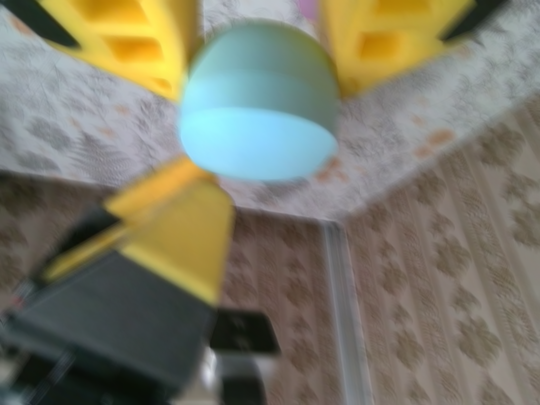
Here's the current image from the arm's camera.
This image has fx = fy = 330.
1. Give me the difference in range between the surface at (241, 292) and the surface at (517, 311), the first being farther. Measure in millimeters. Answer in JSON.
{"answer_mm": 237}
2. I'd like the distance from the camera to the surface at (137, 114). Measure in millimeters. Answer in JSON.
{"answer_mm": 447}
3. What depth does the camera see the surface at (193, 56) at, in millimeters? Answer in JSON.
{"answer_mm": 73}
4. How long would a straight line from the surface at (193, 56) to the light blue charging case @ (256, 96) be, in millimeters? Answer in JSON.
{"answer_mm": 21}
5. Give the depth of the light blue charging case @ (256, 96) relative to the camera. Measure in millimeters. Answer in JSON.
{"answer_mm": 64}
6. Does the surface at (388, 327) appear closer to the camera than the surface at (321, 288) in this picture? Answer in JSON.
{"answer": true}
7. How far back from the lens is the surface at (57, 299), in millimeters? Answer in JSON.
{"answer_mm": 93}
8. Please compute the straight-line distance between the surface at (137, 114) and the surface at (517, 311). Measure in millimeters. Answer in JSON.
{"answer_mm": 599}
